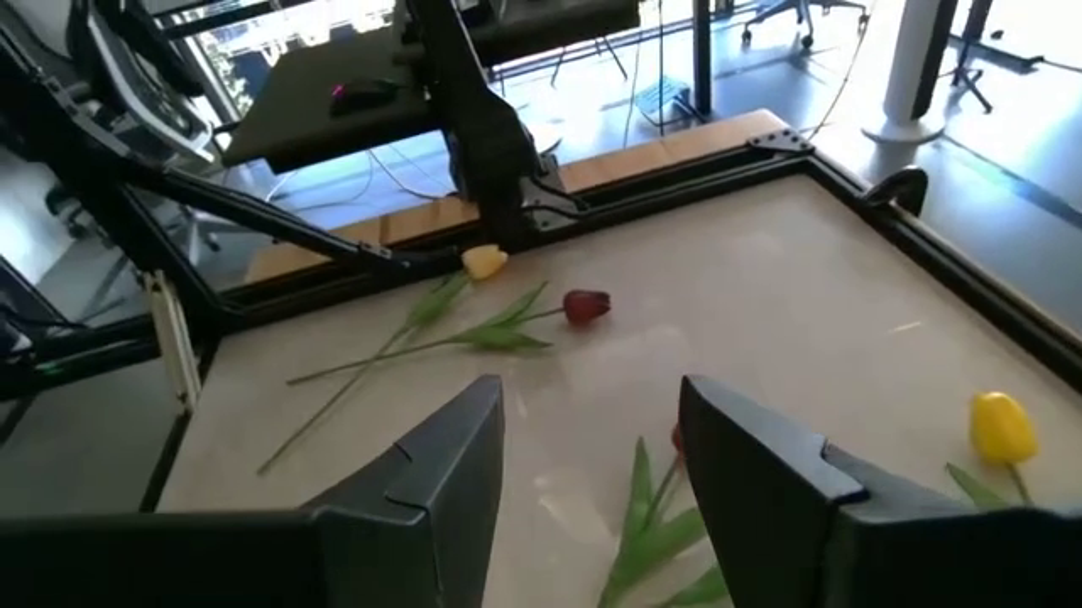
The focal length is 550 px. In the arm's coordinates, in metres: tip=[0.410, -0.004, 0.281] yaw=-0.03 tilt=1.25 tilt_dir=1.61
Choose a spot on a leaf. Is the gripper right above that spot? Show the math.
Leaf: pixel (983, 492)
Spot straight below the gripper: below the image
Offset right in the image ~ 0.216 m
Offset up in the image ~ 0.119 m
Image right, in the arm's axes = (cos(yaw), sin(yaw)) = (cos(-0.03), sin(-0.03)) = (1.000, -0.030)
Image up, in the arm's axes = (-sin(yaw), cos(yaw)) = (0.030, 1.000)
Move = offset right * image right + offset up * image up = 0.216 * (1.000, -0.030) + 0.119 * (0.030, 1.000) = (0.220, 0.113) m
New position = tip + move = (0.410, -0.004) + (0.220, 0.113) = (0.630, 0.109) m
Length of the move = sqrt(0.220**2 + 0.113**2) = 0.247 m
Lined up (within 0.02 m)? 0.247 >= 0.02, so no
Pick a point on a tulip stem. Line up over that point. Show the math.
Tulip stem: pixel (1011, 470)
Spot straight below the gripper: below the image
Offset right in the image ~ 0.241 m
Offset up in the image ~ 0.132 m
Image right, in the arm's axes = (cos(yaw), sin(yaw)) = (cos(-0.03), sin(-0.03)) = (1.000, -0.030)
Image up, in the arm's axes = (-sin(yaw), cos(yaw)) = (0.030, 1.000)
Move = offset right * image right + offset up * image up = 0.241 * (1.000, -0.030) + 0.132 * (0.030, 1.000) = (0.245, 0.125) m
New position = tip + move = (0.410, -0.004) + (0.245, 0.125) = (0.655, 0.121) m
Length of the move = sqrt(0.245**2 + 0.125**2) = 0.275 m
Lined up before moving (within 0.02 m)? 0.275 >= 0.02, so no
